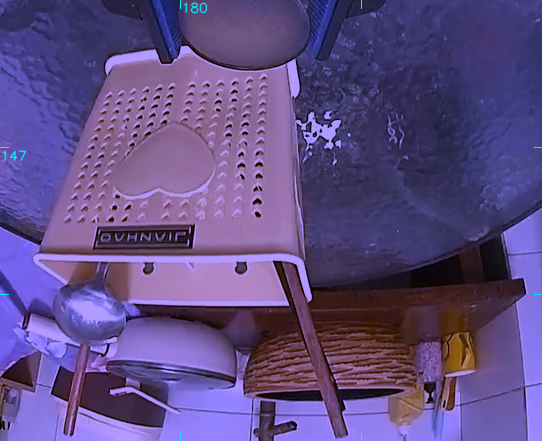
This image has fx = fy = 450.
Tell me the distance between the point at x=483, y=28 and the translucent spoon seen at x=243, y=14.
217 millimeters.
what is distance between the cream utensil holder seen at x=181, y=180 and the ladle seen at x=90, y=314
106 millimeters.
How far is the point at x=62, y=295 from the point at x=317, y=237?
347 millimeters.
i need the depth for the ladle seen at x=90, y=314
251 millimeters.
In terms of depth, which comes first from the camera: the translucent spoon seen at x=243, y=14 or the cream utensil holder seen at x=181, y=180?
The translucent spoon.
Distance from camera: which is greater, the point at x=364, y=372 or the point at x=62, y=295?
The point at x=364, y=372.
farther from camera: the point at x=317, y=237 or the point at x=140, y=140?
The point at x=317, y=237.
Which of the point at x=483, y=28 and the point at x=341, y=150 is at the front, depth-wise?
The point at x=483, y=28.
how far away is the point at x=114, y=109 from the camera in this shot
260 millimeters.
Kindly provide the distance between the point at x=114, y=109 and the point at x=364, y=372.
710 millimeters.
